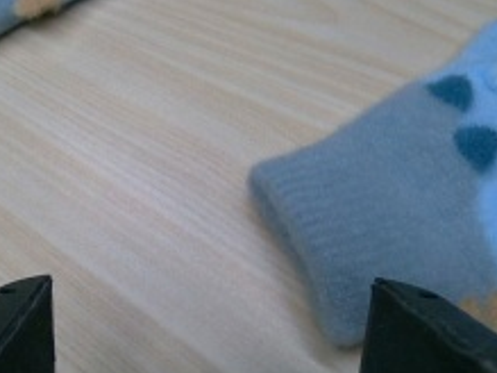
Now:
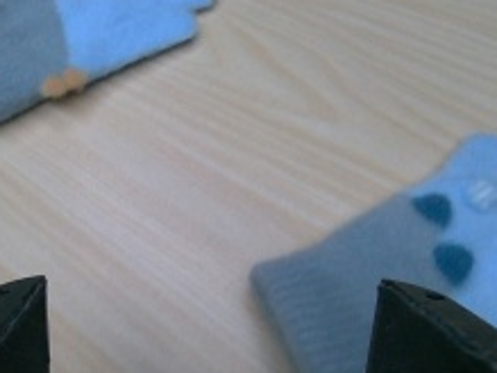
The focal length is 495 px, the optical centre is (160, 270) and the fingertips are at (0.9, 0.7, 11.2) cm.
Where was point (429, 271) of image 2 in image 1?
[450, 157]
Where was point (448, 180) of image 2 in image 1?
[466, 66]
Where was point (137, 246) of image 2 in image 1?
[124, 162]
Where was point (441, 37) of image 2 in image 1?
out of view
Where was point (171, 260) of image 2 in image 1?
[161, 173]
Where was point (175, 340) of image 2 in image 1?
[169, 253]
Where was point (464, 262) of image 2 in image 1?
[489, 145]
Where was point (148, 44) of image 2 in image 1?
out of view
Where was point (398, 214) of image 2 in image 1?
[411, 102]
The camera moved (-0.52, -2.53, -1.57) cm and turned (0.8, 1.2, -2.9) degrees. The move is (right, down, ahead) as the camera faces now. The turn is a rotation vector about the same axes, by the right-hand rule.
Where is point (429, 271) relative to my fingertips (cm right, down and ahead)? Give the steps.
Match in image 1: (450, 157)
Lens distortion: small
Without the rotation = (450, 157) rotated by (-0.8, -1.2, 2.9) degrees = (441, 180)
Disparity in y = 180 - 271 = -91 px
Pixels from centre = 180 - 270 = -90 px
Depth = (focal length * move down - pixels from centre * move ahead) / disparity = (495 * (-2.53) - (-90) * (-1.57)) / (-91) = (-1252.35 - 141.3) / (-91) = -1393.65 / (-91) = 15.3 cm
Right of the camera = (x - centre x) * depth / focal length = (429 - 160) * 15.3 / 495 = 8.3 cm
Down from the camera = (y - centre y) * depth / focal length = (271 - 270) * 15.3 / 495 = 0.0 cm
Offset = (right, down, depth) - fingertips = (8.3, 0.0, 15.3) - (0.9, 0.7, 11.2) = (7.4, -0.7, 4.1) cm
Is that point where the fingertips would close? no
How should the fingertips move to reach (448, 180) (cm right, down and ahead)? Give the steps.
Match in image 1: (466, 66)
Lens distortion: small
Without the rotation = (466, 66) rotated by (-0.8, -1.2, 2.9) degrees = (460, 92)
Disparity in y = 92 - 180 = -88 px
Pixels from centre = 92 - 270 = -178 px
Depth = (focal length * move down - pixels from centre * move ahead) / disparity = (495 * (-2.53) - (-178) * (-1.57)) / (-88) = (-1252.35 - 279.46) / (-88) = -1531.81 / (-88) = 17.4 cm
Right of the camera = (x - centre x) * depth / focal length = (448 - 160) * 17.4 / 495 = 10.1 cm
Down from the camera = (y - centre y) * depth / focal length = (180 - 270) * 17.4 / 495 = -3.2 cm
Offset = (right, down, depth) - fingertips = (10.1, -3.2, 17.4) - (0.9, 0.7, 11.2) = (9.2, -3.9, 6.2) cm
Is that point where the fingertips would close? no
